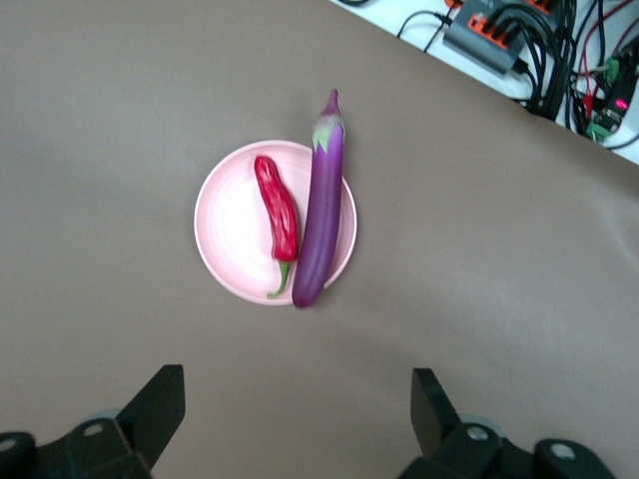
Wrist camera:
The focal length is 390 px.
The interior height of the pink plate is 17 mm.
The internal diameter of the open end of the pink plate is 184 mm.
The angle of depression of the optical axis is 88 deg.
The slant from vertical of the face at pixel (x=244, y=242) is 89 deg.
